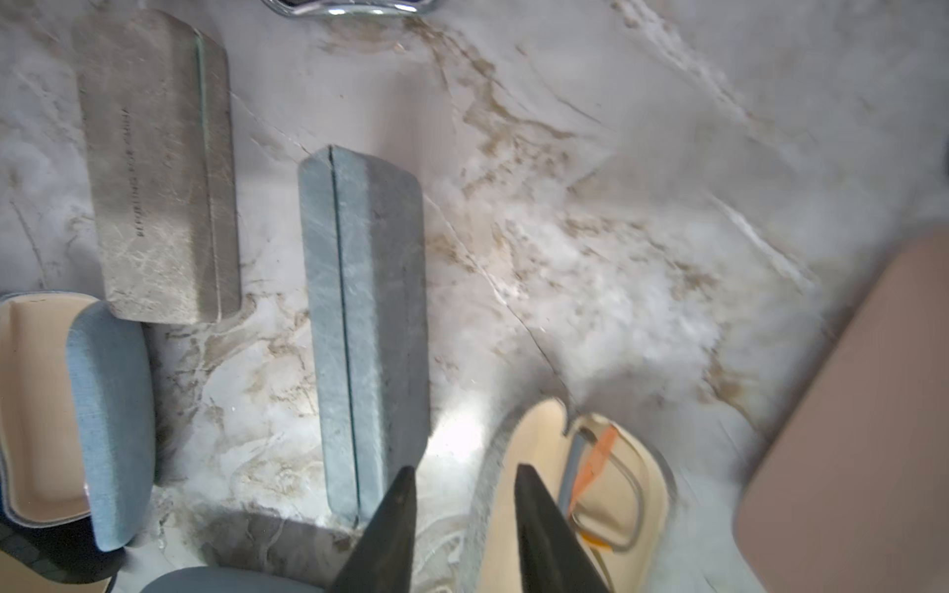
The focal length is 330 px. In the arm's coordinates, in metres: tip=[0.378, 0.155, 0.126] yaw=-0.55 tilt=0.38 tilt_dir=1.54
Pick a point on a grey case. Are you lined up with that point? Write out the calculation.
Grey case: at (153, 70)
Spot straight below the gripper: (505, 360)
Error right in the picture: about -0.193 m
Error up in the picture: about 0.152 m
Picture right, in the arm's axes = (cos(yaw), sin(yaw)) = (cos(-0.55), sin(-0.55)) = (0.853, -0.523)
Picture up, in the arm's axes = (-sin(yaw), cos(yaw)) = (0.523, 0.853)
Move = error right * picture right + error up * picture up = -0.193 * (0.853, -0.523) + 0.152 * (0.523, 0.853) = (-0.085, 0.231) m
New position = tip + move = (0.378, 0.155) + (-0.085, 0.231) = (0.293, 0.386) m
Length of the move = sqrt((-0.085)^2 + 0.231^2) = 0.246 m
Lined up (within 0.02 m)? 0.246 >= 0.02, so no
